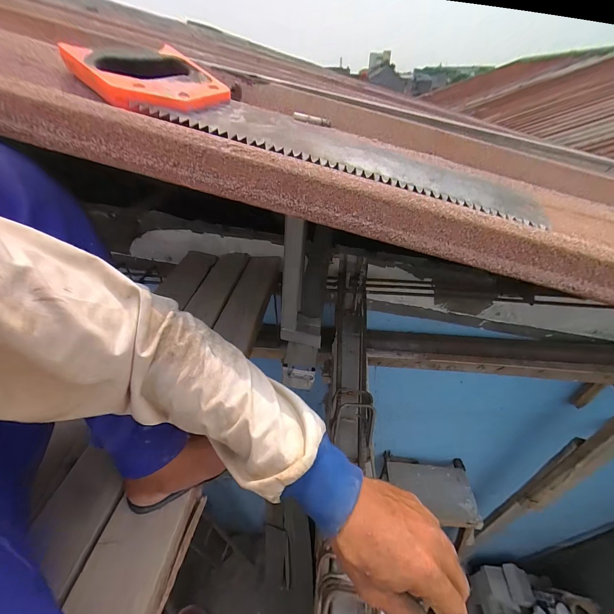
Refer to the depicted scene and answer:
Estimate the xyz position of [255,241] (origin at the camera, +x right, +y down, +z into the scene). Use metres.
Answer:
(-0.188, -0.239, 1.051)

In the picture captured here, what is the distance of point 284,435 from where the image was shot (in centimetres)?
27.0

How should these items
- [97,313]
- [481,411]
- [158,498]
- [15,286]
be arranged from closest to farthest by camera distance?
[15,286], [97,313], [158,498], [481,411]

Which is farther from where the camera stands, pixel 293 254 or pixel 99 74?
pixel 293 254

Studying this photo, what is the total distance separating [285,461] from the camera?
0.852ft

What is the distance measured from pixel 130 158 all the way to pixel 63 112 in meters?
0.063

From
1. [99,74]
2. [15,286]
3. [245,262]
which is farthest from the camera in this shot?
[245,262]

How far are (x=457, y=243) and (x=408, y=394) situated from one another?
5.351 feet

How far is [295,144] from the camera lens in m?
0.314

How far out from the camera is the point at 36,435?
387 millimetres

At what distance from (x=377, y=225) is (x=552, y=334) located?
1.278m

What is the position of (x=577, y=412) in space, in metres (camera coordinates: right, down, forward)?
(1.260, 0.493, 1.354)

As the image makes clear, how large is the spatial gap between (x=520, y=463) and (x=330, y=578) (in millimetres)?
1640

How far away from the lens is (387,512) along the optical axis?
0.255m

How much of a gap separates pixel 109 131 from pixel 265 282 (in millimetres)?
633

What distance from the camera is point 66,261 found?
0.239 meters

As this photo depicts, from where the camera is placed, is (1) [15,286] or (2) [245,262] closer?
(1) [15,286]

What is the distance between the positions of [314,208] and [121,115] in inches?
7.49

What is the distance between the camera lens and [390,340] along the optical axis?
3.904 feet

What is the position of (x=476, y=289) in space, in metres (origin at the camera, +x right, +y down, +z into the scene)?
(0.600, -0.063, 1.029)

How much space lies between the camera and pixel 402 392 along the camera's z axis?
172.8cm

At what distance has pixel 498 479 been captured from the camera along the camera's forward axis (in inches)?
63.73

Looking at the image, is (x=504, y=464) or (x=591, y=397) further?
(x=504, y=464)
